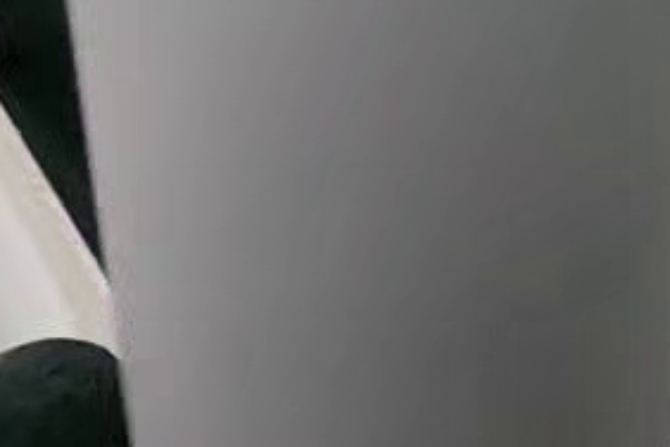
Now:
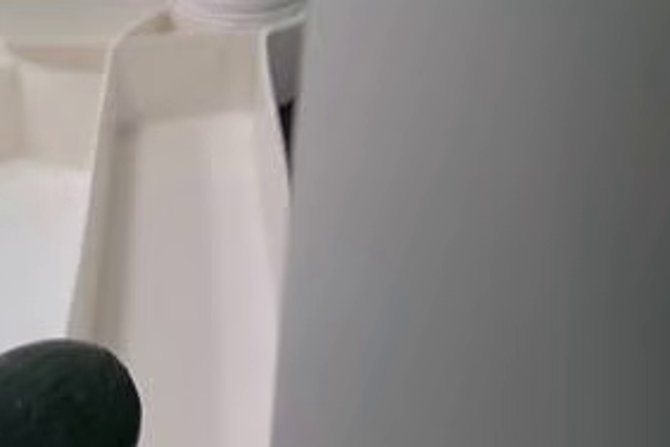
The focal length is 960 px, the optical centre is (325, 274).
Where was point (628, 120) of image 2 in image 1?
out of view
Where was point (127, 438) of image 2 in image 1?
on the gripper
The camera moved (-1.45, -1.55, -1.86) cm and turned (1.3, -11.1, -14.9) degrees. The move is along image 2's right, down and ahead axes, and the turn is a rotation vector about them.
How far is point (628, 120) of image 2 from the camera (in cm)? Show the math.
In image 1: out of view, so can't triangulate
Depth ≈ 4.0 cm
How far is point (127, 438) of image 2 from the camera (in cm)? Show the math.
In image 1: it moves with the camera, so can't triangulate
Depth ≈ 9.1 cm
